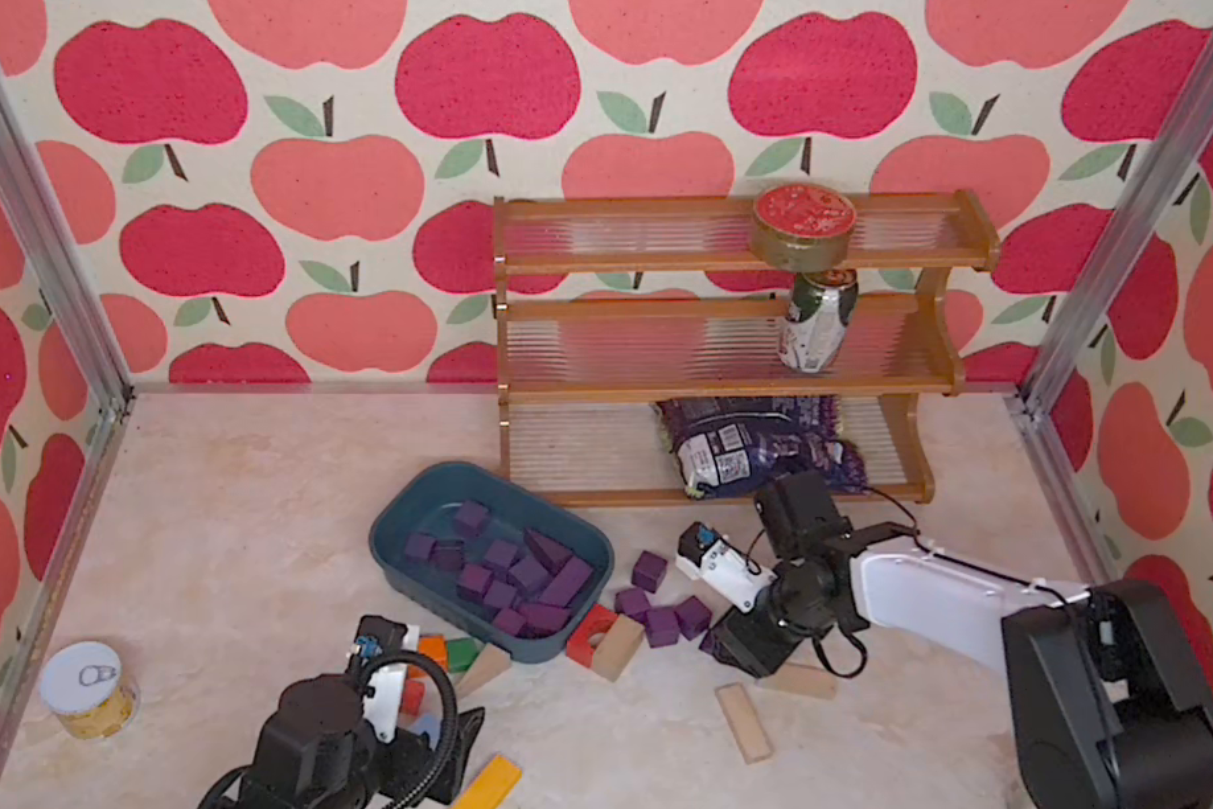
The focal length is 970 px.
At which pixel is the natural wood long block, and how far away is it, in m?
(735, 703), 0.949 m
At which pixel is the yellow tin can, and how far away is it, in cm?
(83, 682), 91.0 cm
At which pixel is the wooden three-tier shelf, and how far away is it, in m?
(649, 348), 1.216 m
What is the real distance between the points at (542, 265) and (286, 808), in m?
0.549
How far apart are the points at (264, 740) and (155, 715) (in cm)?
38.0
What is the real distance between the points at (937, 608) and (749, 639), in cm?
26.3
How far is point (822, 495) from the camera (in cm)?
82.5
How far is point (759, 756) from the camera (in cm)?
91.9
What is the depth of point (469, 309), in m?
1.192
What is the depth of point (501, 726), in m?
0.947
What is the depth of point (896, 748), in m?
0.937
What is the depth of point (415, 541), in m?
1.072
